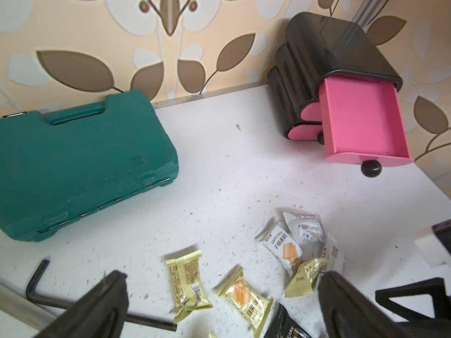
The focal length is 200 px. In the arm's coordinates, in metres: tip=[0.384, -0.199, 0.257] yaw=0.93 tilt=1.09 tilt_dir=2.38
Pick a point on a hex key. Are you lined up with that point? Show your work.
Hex key: pixel (36, 276)
Spot straight below the gripper: (189, 304)
Error right in the image: about -0.201 m
Error up in the image: about 0.027 m
Image right, in the arm's axes = (cos(yaw), sin(yaw)) = (cos(0.93), sin(0.93)) = (0.598, 0.802)
Image up, in the arm's axes = (-sin(yaw), cos(yaw)) = (-0.802, 0.598)
Move = error right * image right + error up * image up = -0.201 * (0.598, 0.802) + 0.027 * (-0.802, 0.598) = (-0.142, -0.145) m
Goal = tip + move = (0.384, -0.199) + (-0.142, -0.145) = (0.242, -0.344) m
Distance to move = sqrt((-0.142)^2 + (-0.145)^2) = 0.203 m
Lined up (within 0.02 m)? 0.203 >= 0.02, so no
